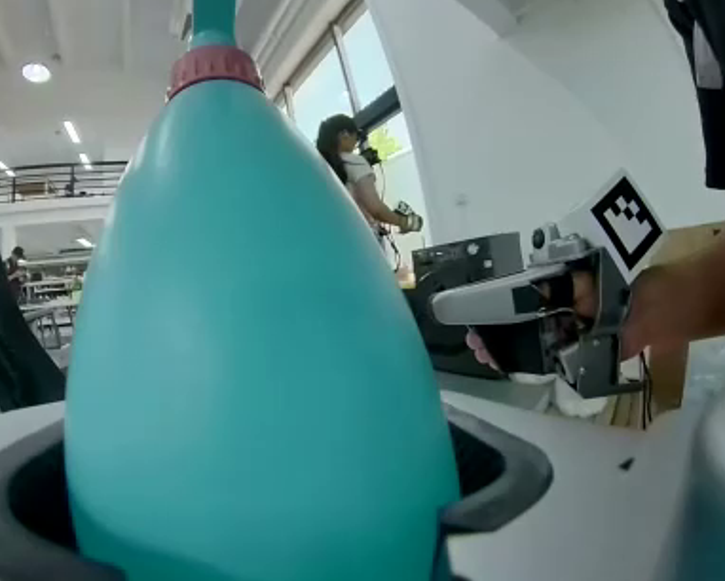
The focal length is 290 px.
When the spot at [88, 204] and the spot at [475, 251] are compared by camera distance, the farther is the spot at [88, 204].
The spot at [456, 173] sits 260 cm from the camera.
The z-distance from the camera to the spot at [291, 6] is 306 cm.
